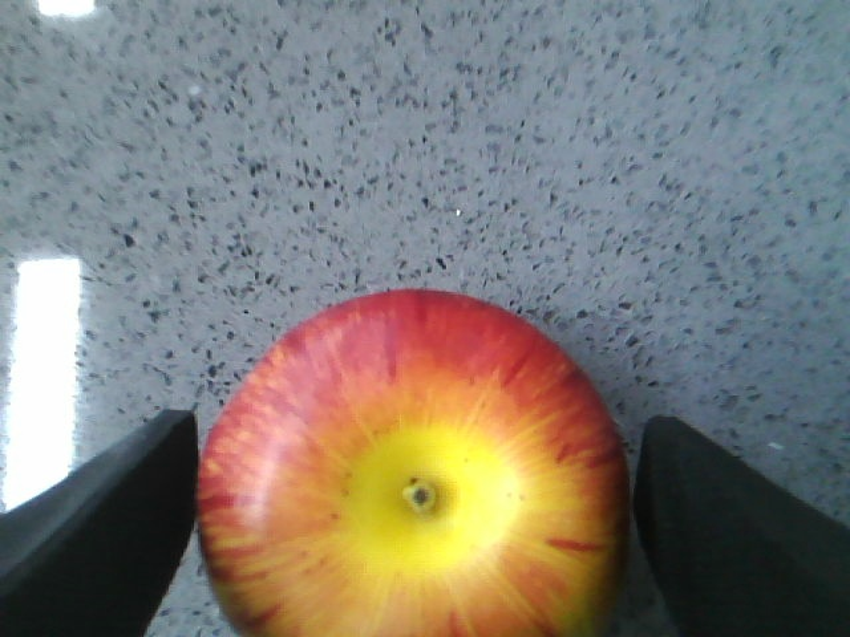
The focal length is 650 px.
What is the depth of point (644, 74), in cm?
17.8
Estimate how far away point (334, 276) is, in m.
0.164
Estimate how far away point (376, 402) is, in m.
0.097
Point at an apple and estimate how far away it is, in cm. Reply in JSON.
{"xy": [415, 453], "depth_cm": 9.6}
